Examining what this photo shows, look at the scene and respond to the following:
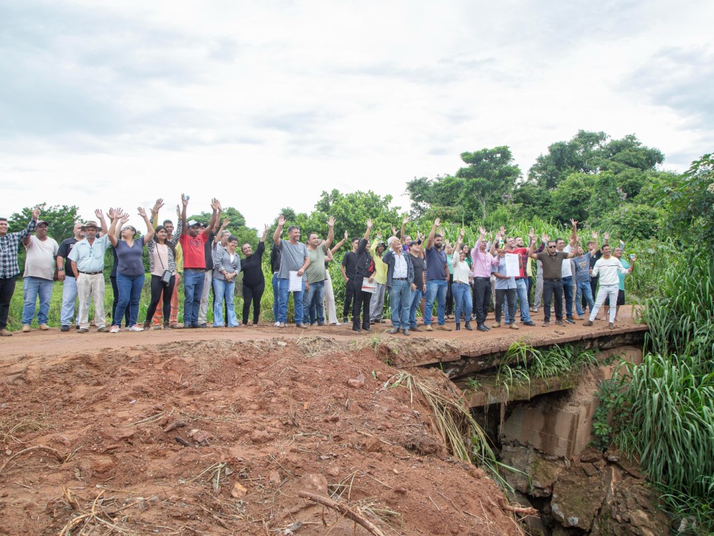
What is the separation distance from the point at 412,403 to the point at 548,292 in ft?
17.2

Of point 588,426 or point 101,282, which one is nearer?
point 101,282

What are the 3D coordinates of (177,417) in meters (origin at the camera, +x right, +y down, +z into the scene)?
(-1.49, 1.24, 4.44)

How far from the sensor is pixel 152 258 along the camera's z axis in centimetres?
781

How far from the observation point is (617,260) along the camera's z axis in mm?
9563

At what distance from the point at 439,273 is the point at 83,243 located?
216 inches

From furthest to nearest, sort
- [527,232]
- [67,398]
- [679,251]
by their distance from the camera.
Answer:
[527,232], [679,251], [67,398]

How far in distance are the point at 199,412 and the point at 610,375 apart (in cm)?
751

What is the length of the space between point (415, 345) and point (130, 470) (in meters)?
4.14

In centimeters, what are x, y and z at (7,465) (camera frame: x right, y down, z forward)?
(-236, 133, 362)

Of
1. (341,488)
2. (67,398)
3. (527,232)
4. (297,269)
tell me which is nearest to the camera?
(341,488)

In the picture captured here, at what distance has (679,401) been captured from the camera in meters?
8.12

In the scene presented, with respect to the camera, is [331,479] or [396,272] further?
[396,272]

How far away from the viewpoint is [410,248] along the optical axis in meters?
9.01

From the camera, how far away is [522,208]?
24.2 metres

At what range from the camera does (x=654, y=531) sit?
7.51 m

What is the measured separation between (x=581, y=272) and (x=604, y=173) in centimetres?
1430

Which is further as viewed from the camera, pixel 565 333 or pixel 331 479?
pixel 565 333

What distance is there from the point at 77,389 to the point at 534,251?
877 centimetres

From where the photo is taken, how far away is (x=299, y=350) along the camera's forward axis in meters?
6.35

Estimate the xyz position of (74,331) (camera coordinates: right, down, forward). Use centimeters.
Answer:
(-395, 89, 748)

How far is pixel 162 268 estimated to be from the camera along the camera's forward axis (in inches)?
308

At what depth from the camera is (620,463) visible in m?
8.40
